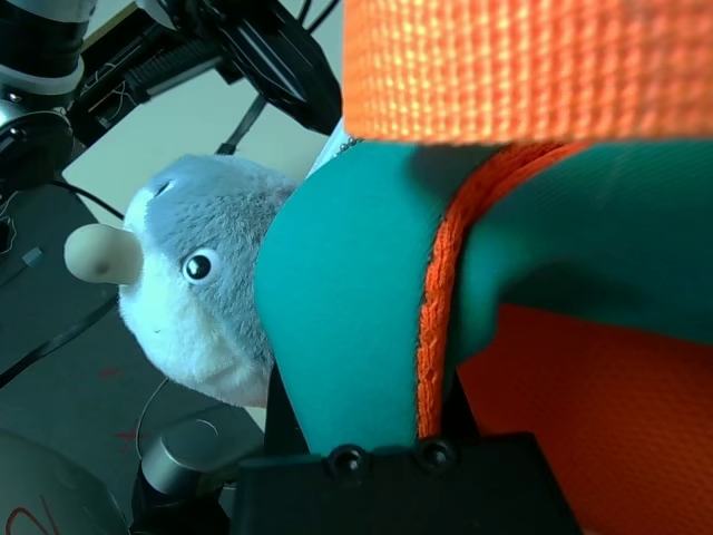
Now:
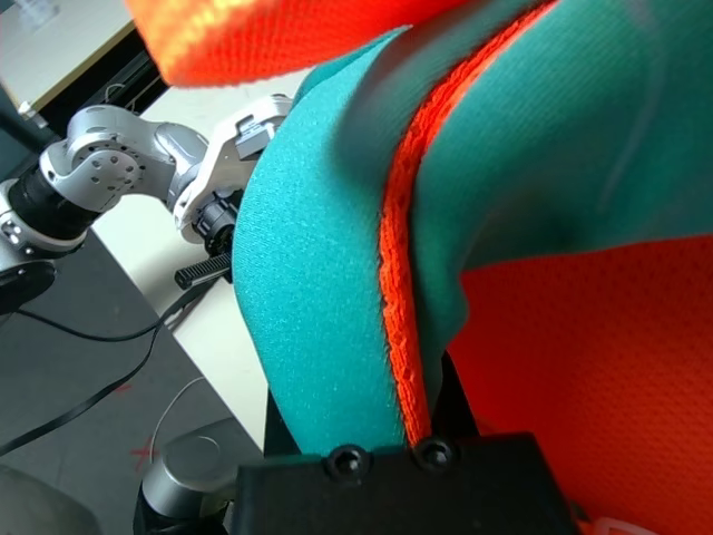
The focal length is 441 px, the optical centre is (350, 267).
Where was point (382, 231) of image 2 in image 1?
moved
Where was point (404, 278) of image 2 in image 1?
moved
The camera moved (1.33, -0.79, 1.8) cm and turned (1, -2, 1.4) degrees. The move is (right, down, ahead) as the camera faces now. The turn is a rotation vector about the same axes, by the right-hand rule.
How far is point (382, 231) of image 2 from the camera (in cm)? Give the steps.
Same point in image 1: it moved, so can't triangulate
Depth by eye ≈ 7.1 cm
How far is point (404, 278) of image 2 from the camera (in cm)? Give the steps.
Same point in image 1: it moved, so can't triangulate
Depth by eye ≈ 7.1 cm
